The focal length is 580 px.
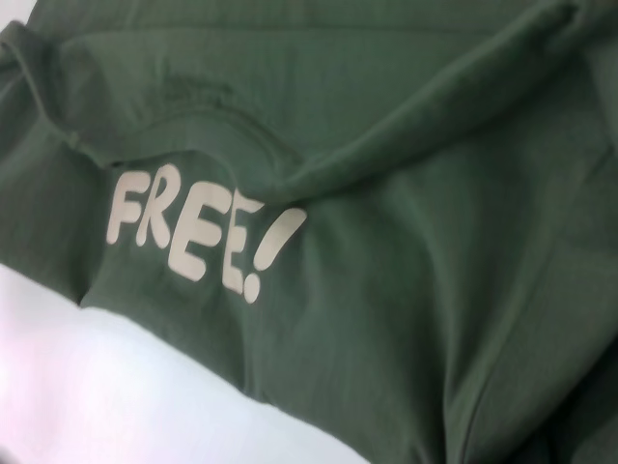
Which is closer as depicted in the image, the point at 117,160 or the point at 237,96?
the point at 237,96

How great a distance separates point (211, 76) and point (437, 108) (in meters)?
0.158

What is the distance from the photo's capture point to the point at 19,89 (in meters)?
0.476

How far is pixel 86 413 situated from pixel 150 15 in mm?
263

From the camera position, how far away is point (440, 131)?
9.62 inches

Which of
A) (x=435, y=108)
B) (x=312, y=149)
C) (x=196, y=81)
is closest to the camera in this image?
(x=435, y=108)

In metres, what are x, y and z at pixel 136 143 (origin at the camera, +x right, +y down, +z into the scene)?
(-0.117, -0.059, 0.386)

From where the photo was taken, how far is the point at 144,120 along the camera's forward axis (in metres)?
0.386

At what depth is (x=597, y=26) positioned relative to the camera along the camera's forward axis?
0.218m

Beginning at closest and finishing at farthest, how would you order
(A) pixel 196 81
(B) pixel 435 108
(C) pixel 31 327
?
1. (B) pixel 435 108
2. (A) pixel 196 81
3. (C) pixel 31 327

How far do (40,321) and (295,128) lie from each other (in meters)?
0.252

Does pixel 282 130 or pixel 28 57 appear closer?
pixel 282 130

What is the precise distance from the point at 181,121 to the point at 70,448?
213 mm

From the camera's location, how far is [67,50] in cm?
45.9

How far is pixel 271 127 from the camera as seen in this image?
312mm

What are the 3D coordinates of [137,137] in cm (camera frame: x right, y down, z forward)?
(-11.7, -6.3, 38.8)

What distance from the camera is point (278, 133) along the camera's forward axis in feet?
1.010

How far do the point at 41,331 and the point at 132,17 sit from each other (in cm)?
22.9

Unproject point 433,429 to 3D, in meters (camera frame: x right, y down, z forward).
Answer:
(0.045, 0.075, 0.223)

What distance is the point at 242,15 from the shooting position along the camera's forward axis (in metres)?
0.342

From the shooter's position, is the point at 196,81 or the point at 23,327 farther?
the point at 23,327

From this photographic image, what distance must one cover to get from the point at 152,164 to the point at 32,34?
0.209 meters

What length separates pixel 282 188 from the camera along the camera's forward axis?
0.950 feet
